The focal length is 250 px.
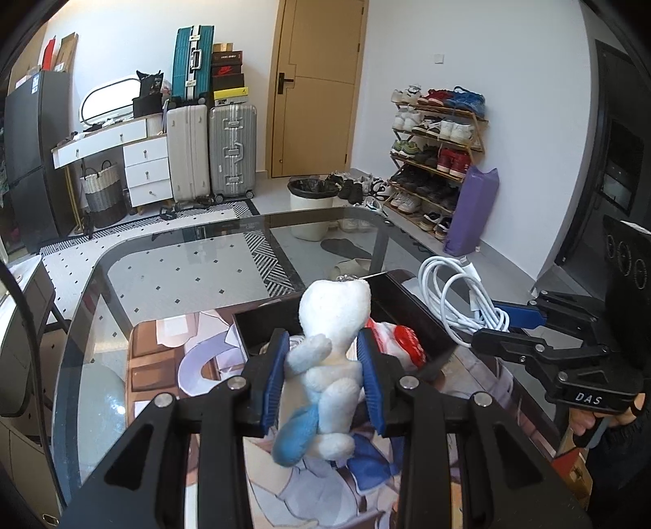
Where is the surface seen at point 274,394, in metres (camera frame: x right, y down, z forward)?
(-0.018, 0.044, 0.080)

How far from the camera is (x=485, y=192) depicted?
117.8 centimetres

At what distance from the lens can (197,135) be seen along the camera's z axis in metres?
1.360

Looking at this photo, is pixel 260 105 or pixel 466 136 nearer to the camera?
pixel 466 136

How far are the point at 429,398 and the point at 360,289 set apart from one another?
0.069 m

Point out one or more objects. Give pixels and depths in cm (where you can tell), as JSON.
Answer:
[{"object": "white plush toy", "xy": [326, 358], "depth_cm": 10.2}, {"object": "glass table", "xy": [171, 265]}]

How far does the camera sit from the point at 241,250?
455 mm

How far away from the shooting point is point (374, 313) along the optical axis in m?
0.287

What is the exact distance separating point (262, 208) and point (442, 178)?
130.3cm

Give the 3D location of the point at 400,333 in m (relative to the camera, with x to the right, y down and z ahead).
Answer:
(0.076, 0.063, 0.237)

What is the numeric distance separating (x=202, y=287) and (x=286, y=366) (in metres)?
0.301

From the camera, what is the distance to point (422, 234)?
1569 mm

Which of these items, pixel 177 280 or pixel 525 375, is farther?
pixel 177 280

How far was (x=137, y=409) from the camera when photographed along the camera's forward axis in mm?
170

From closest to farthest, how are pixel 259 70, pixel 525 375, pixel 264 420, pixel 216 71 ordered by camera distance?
pixel 264 420
pixel 525 375
pixel 216 71
pixel 259 70

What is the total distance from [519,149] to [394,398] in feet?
5.439

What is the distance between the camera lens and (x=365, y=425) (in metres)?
0.201

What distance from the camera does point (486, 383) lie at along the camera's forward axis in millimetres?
238
